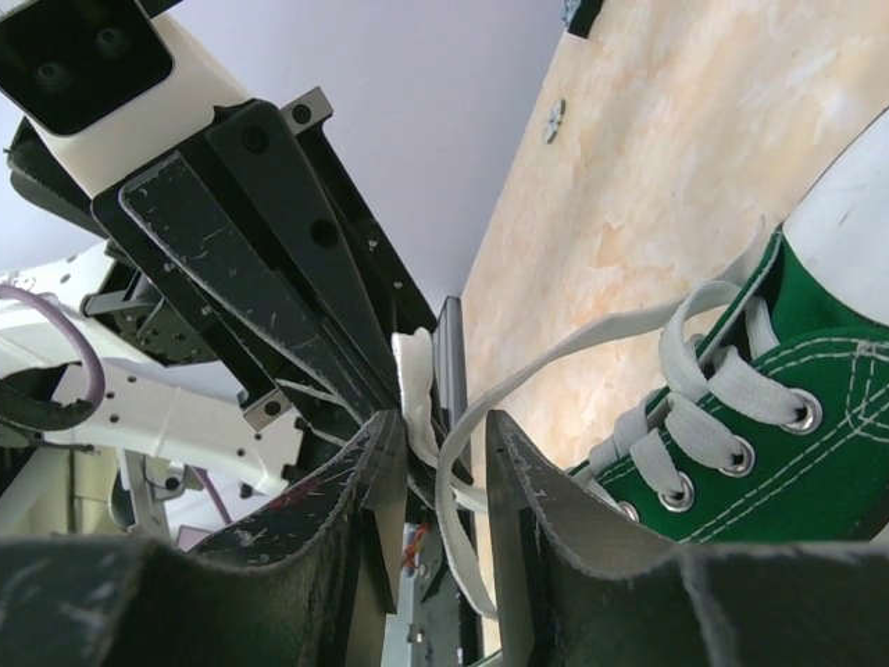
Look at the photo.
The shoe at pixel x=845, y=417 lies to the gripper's right.
